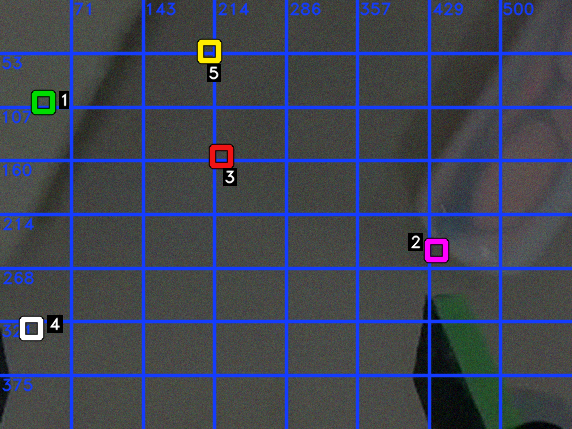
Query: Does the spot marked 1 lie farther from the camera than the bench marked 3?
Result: no
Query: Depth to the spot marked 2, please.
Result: about 344 mm
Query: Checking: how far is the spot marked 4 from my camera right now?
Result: about 341 mm
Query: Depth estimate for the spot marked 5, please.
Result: about 297 mm
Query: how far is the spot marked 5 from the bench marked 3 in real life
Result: about 46 mm
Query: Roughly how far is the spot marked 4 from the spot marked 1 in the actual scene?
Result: about 132 mm
